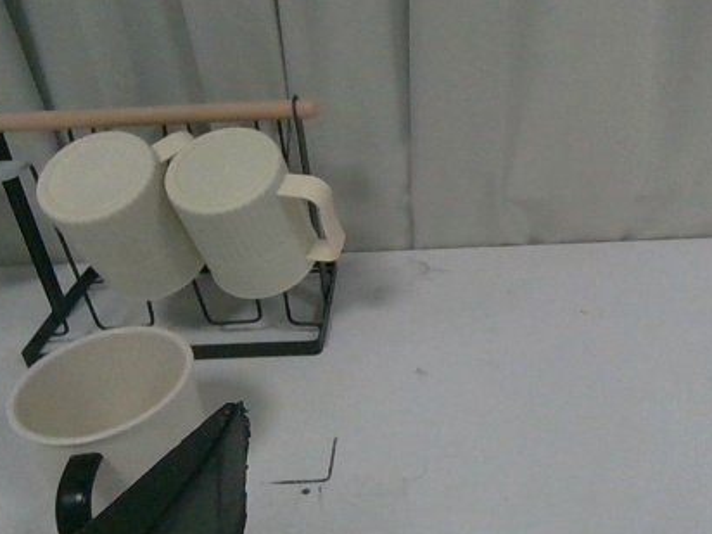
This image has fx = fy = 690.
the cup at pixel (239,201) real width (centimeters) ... 8.5
